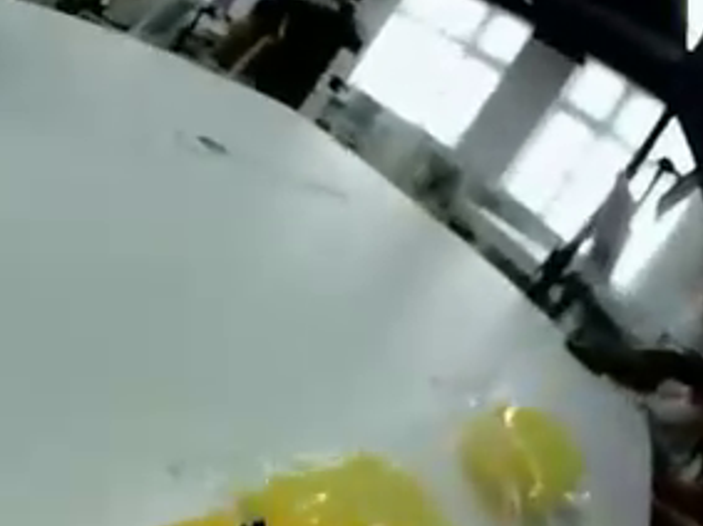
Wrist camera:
Which sits further from the lens, the spot at pixel (532, 487) or the spot at pixel (416, 169)?
Answer: the spot at pixel (416, 169)
Which sits further from the lens, the spot at pixel (455, 85) or the spot at pixel (40, 477)?
Answer: the spot at pixel (455, 85)
Which sits further from the lens, the spot at pixel (6, 117) or the spot at pixel (602, 207)?
Answer: the spot at pixel (602, 207)
Would you say the spot at pixel (567, 132) lies more than 400 inches from where the camera is?
Answer: no
How far are the spot at pixel (455, 85) and the spot at pixel (567, 132) from each other? [inches]
Answer: 50.6 inches
Give an estimate of the distance between the spot at pixel (6, 117) and the spot at pixel (40, 477). [inches]
Answer: 11.8 inches
What's the spatial distance between the spot at pixel (532, 487) and the spot at pixel (416, 169)? [inches]
Answer: 203.3 inches
